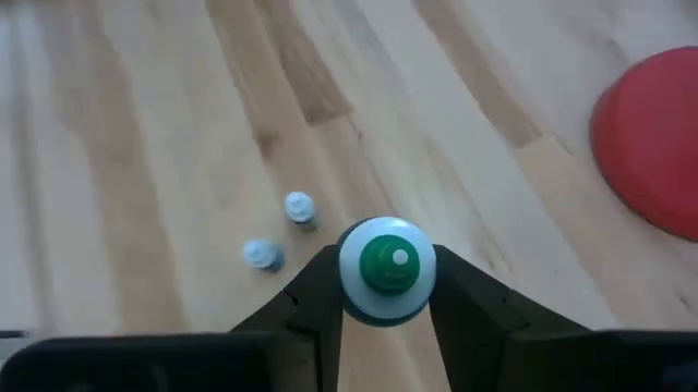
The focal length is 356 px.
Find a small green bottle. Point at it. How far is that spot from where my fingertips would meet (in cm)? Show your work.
Where the fingertips would meet: pixel (384, 258), depth ≈ 10.9 cm
Small green bottle: pixel (384, 270), depth ≈ 8.9 cm
Ahead = object depth - fingertip depth = 8.9 - 10.9 = -2.0 cm
Right of the fingertips ≈ -0.2 cm
Down from the fingertips ≈ 0.0 cm
Total distance = sqrt(ahead^2 + right^2 + down^2) = sqrt((-2.0)^2 + (-0.2)^2 + 0.0^2) = 2.0 cm
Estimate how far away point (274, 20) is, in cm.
32.7
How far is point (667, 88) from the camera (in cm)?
24.8
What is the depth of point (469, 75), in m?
0.294
